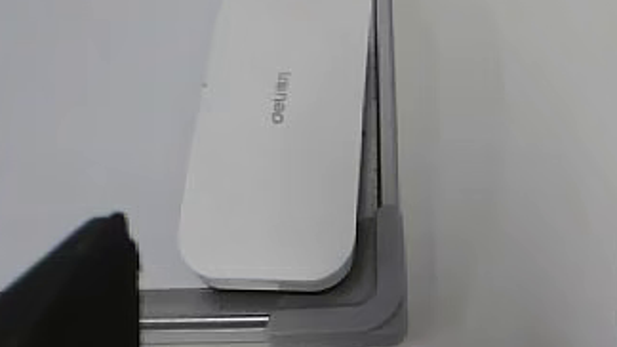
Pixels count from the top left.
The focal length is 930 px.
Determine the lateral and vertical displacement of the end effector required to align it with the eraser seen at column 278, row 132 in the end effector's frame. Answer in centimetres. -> 3.2 cm left, then 8.4 cm down
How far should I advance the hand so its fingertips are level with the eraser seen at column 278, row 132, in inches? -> approx. 7.9 in
